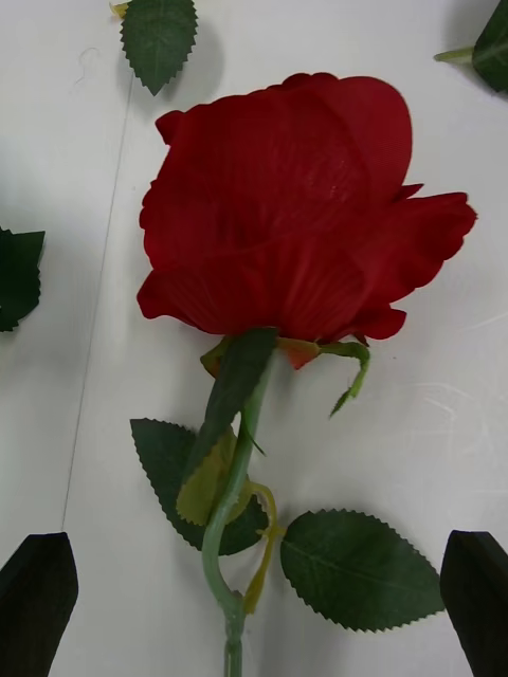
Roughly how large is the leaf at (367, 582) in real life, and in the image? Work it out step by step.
Actual size: about 4.7 cm
Edges: (296, 519), (411, 620)
Apparent size = sqrt((411 - 296)^2 + (620 - 519)^2) = 153 px
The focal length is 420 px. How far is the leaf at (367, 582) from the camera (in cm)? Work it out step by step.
Depth = focal length * actual size / apparent size = 420 * 4.7 / 153 = 12.9 cm
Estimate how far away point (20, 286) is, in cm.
15.4
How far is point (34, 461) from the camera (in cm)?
15.4
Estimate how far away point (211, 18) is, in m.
0.169
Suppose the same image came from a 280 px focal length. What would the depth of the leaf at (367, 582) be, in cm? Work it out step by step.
Depth = focal length * actual size / apparent size = 280 * 4.7 / 153 = 8.6 cm
